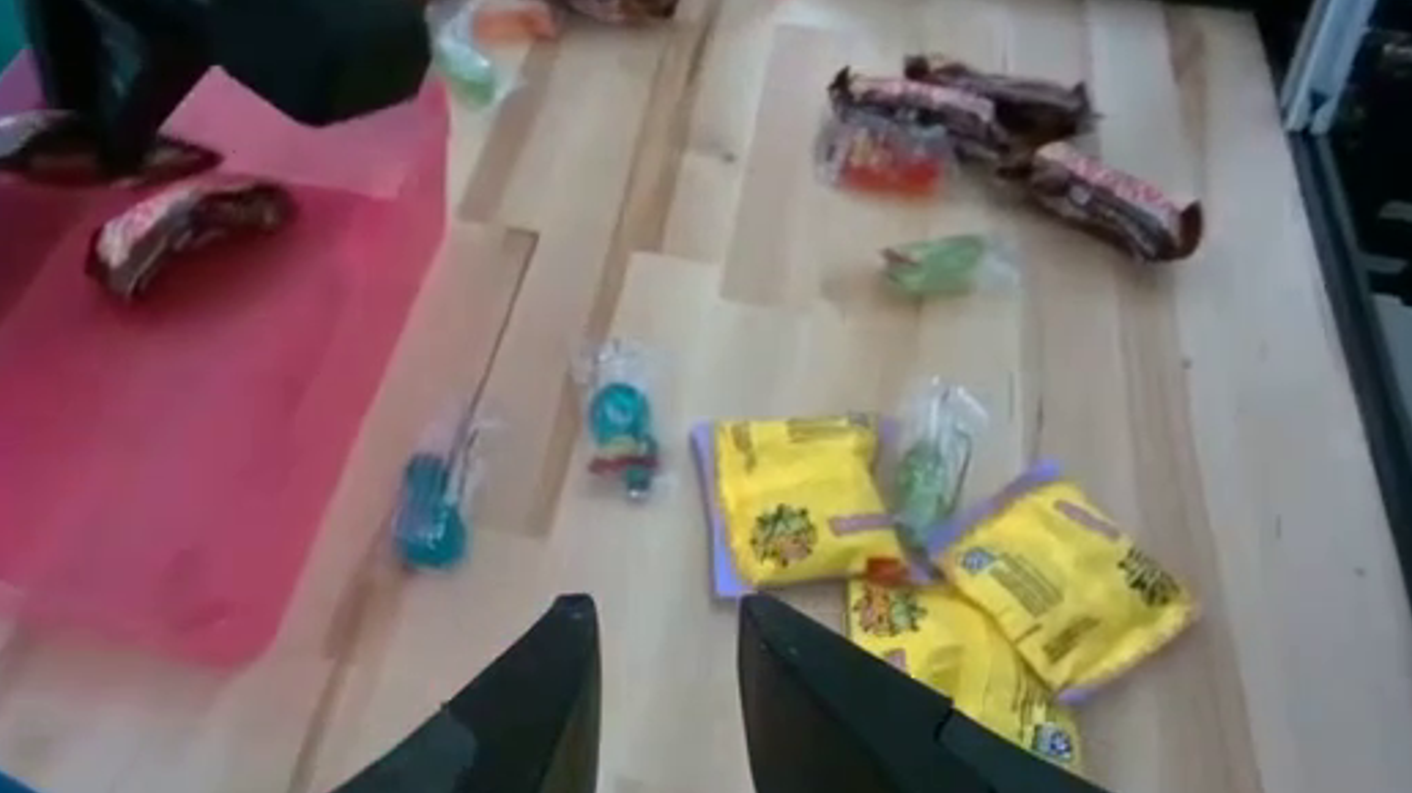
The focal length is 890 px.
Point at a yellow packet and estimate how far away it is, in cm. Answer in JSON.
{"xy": [1084, 602], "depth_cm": 30.4}
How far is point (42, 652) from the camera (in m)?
0.308
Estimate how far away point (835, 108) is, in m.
0.445
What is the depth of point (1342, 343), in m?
0.390
